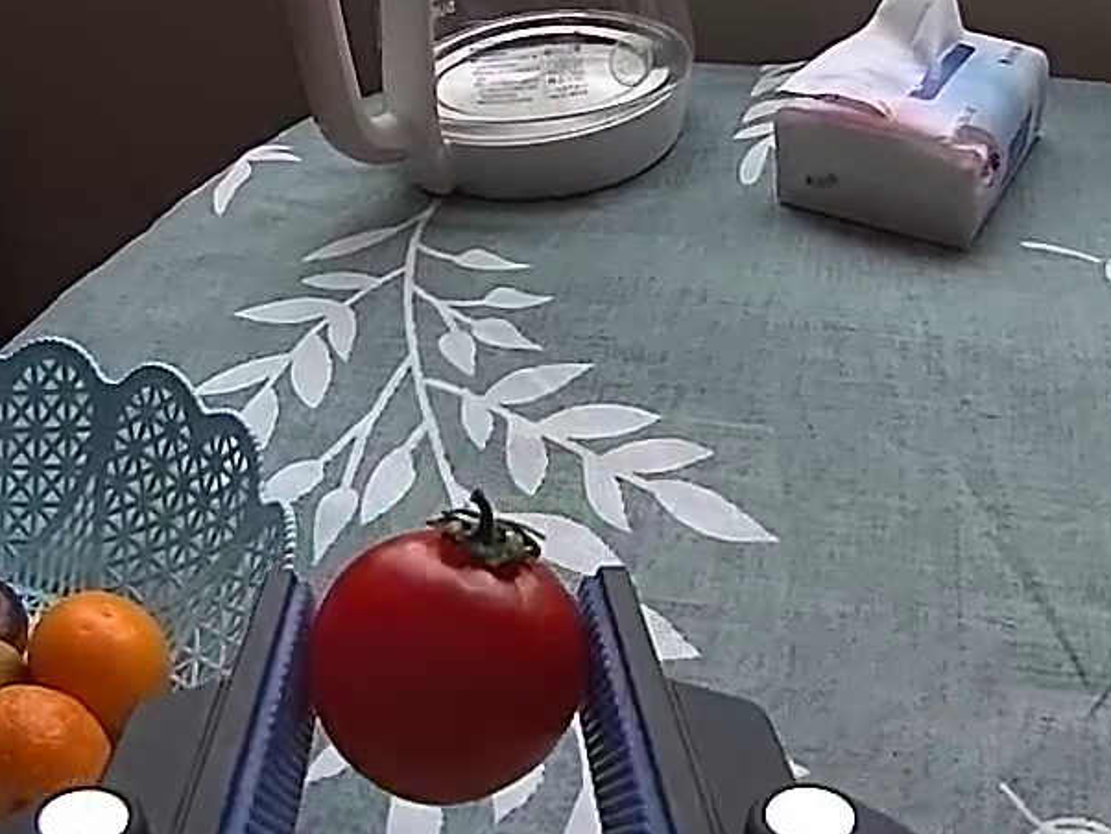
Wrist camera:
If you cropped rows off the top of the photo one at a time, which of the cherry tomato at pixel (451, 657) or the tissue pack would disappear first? the tissue pack
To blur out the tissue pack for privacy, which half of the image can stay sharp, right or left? left
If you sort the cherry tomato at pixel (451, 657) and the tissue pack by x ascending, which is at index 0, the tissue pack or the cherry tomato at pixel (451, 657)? the cherry tomato
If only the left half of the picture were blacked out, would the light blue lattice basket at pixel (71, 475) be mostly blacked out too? yes
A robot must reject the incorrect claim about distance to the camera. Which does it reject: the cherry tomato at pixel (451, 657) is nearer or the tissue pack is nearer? the tissue pack is nearer
